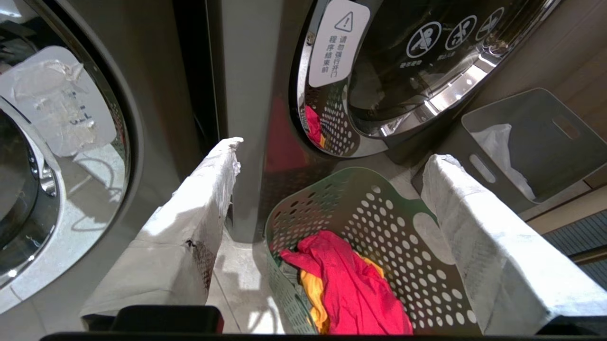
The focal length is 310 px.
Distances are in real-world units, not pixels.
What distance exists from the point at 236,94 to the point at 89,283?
380mm

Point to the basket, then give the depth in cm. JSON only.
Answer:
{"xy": [403, 246], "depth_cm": 60.1}

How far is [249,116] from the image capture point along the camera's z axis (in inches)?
14.96

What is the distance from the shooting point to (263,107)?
37.2cm

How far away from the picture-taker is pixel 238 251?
0.780m

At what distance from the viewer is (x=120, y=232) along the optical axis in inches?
16.80

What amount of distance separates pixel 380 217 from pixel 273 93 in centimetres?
37.8

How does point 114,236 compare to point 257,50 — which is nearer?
point 257,50

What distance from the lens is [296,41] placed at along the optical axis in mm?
298

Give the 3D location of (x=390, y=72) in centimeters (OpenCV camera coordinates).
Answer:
(13.4, -15.5, 47.2)

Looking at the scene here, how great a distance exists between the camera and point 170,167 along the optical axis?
397 mm

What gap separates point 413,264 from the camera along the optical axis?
0.597 m

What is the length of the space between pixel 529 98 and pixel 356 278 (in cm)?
74.7

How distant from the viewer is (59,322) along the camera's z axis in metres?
0.494

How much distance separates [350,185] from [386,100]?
19.2 centimetres

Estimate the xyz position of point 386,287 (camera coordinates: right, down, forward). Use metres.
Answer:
(0.171, 0.234, 0.629)

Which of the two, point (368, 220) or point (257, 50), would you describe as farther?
point (368, 220)

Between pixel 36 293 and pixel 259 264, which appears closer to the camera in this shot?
pixel 36 293
